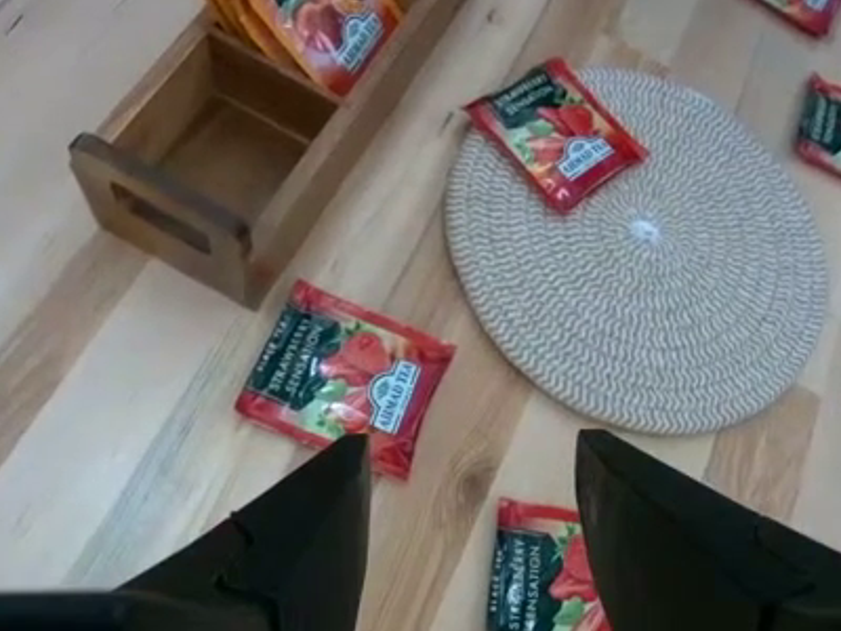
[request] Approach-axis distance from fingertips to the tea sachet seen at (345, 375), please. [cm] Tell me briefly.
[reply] 16.9cm from the fingertips.
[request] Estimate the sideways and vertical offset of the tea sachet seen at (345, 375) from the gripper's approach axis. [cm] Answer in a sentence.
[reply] Move 4.0cm left and 5.4cm down.
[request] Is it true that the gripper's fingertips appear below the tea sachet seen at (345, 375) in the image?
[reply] Yes.
